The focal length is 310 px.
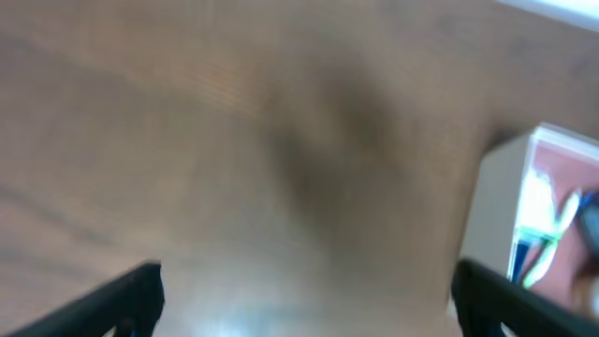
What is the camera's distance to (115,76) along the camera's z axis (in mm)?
392

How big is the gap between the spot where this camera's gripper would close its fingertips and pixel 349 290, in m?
0.26

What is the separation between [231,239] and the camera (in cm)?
34.1

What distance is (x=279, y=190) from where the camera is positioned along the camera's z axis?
1.186 ft

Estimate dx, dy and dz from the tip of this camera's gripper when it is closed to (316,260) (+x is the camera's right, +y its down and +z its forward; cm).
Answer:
(1.9, 6.9, 24.5)

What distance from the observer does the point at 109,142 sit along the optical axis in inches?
14.36

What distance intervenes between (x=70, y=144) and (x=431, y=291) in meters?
0.46

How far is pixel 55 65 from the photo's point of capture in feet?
1.28

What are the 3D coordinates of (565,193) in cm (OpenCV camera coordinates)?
(33.5, 3.1, 38.0)

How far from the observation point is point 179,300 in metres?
0.32

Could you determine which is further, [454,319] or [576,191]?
[576,191]

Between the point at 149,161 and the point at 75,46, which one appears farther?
the point at 75,46

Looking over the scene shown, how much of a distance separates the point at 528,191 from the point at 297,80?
0.33 m

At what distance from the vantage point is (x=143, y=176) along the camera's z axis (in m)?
0.36

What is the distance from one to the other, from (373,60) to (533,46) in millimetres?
254

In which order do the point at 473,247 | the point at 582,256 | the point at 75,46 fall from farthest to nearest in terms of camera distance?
the point at 75,46 → the point at 582,256 → the point at 473,247

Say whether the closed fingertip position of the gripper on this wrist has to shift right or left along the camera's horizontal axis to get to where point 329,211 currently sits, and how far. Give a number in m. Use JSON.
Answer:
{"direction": "right", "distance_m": 0.035}

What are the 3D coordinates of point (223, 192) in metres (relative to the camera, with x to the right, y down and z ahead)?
(-0.091, 0.027, 0.356)

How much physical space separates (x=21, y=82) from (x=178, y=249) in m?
0.30

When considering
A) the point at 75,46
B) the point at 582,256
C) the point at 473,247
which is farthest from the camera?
the point at 75,46

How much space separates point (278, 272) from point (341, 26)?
1.144ft

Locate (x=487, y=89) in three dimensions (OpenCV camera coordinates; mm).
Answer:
(263, -112, 425)

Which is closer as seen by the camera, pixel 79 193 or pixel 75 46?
pixel 79 193

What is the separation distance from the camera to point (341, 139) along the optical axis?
0.39 metres

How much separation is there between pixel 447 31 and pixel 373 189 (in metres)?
0.28

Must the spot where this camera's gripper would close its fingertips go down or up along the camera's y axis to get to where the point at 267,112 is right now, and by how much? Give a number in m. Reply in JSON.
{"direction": "up", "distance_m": 0.106}

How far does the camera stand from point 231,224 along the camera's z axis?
1.136 feet
